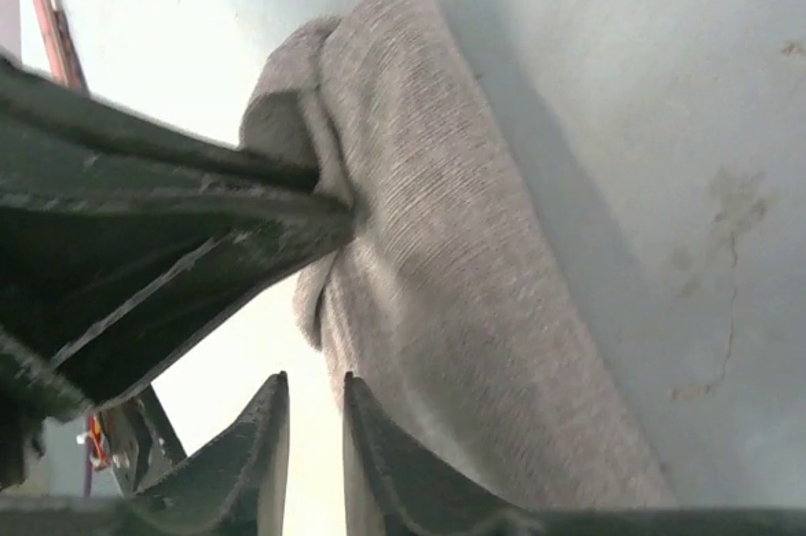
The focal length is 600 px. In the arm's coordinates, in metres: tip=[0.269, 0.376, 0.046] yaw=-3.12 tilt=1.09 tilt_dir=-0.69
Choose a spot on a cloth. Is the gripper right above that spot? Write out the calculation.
Cloth: at (435, 309)
Going straight down, the gripper lands at: (414, 358)
Gap right in the image ≈ 0.027 m
Gap up in the image ≈ 0.023 m
Image right, in the arm's axes = (cos(yaw), sin(yaw)) = (cos(-3.12), sin(-3.12)) = (-1.000, -0.022)
Image up, in the arm's axes = (-sin(yaw), cos(yaw)) = (0.022, -1.000)
Move = gap right × image right + gap up × image up = 0.027 × (-1.000, -0.022) + 0.023 × (0.022, -1.000) = (-0.026, -0.024) m
Goal = tip + move = (0.269, 0.376) + (-0.026, -0.024) = (0.243, 0.352) m
Distance to move = √((-0.026)² + (-0.024)²) = 0.035 m
Lined up (within 0.02 m)? 0.035 ≥ 0.02, so no
